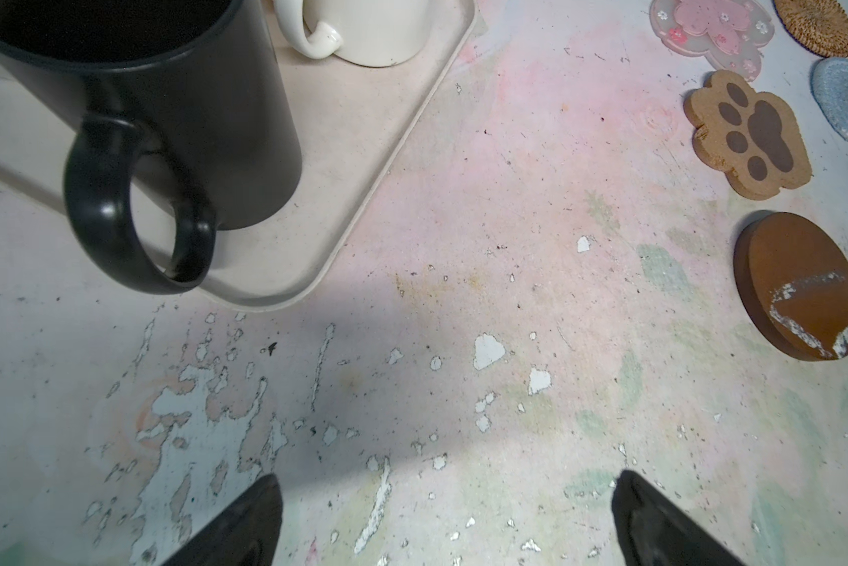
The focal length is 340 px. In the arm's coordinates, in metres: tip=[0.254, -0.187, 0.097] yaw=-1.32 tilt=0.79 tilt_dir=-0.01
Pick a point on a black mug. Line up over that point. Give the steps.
Black mug: at (184, 118)
Where the gripper would land: (404, 437)
Offset right in the image ≈ -0.086 m
Offset up in the image ≈ 0.102 m
Image right, in the arm's axes = (cos(yaw), sin(yaw)) = (cos(-1.32), sin(-1.32)) = (0.248, -0.969)
Image up, in the arm's axes = (-sin(yaw), cos(yaw)) = (0.969, 0.248)
Move = offset right × image right + offset up × image up = -0.086 × (0.248, -0.969) + 0.102 × (0.969, 0.248) = (0.078, 0.109) m
Goal = tip + move = (0.254, -0.187) + (0.078, 0.109) = (0.332, -0.078) m
Distance to move = √(0.078² + 0.109²) = 0.134 m
Lined up already (within 0.02 m)? 0.134 ≥ 0.02, so no
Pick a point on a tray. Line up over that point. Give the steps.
Tray: at (351, 186)
Where the gripper would land: (404, 437)
Offset right in the image ≈ -0.037 m
Offset up in the image ≈ 0.130 m
Image right, in the arm's axes = (cos(yaw), sin(yaw)) = (cos(-1.32), sin(-1.32)) = (0.248, -0.969)
Image up, in the arm's axes = (-sin(yaw), cos(yaw)) = (0.969, 0.248)
Move = offset right × image right + offset up × image up = -0.037 × (0.248, -0.969) + 0.130 × (0.969, 0.248) = (0.117, 0.068) m
Goal = tip + move = (0.254, -0.187) + (0.117, 0.068) = (0.371, -0.119) m
Distance to move = √(0.117² + 0.068²) = 0.135 m
Lined up already (within 0.02 m)? 0.135 ≥ 0.02, so no
